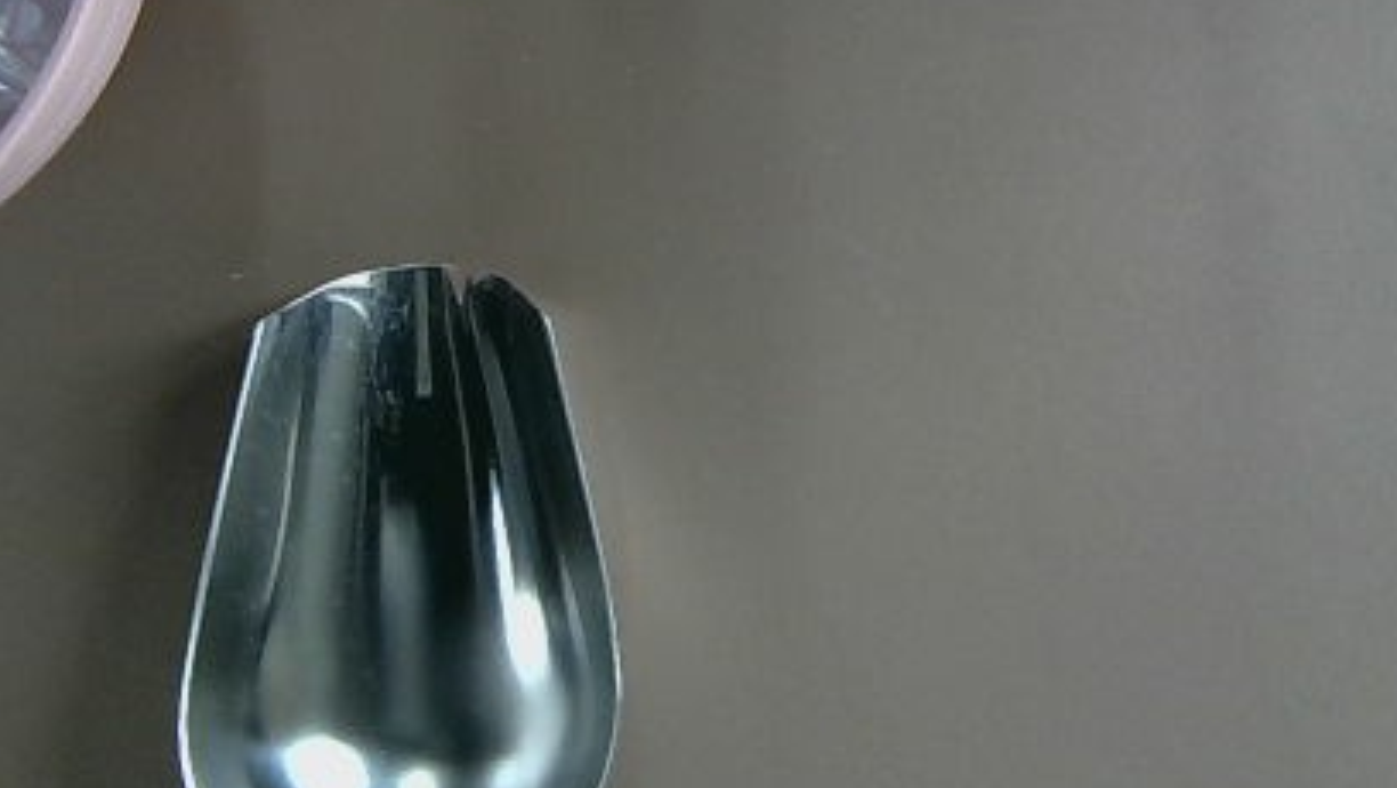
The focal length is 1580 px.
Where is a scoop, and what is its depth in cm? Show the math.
Position in the image: (402, 652)
Edge pixels: (200, 594), (615, 663)
Apparent size = sqrt((615 - 200)^2 + (663 - 594)^2) = 421 px
True size: about 9.4 cm
Depth = focal length * true size / apparent size = 1580 * 9.4 / 421 = 35.3 cm
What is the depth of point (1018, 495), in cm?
38.4
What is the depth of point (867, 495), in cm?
38.4
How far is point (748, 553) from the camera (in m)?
0.38
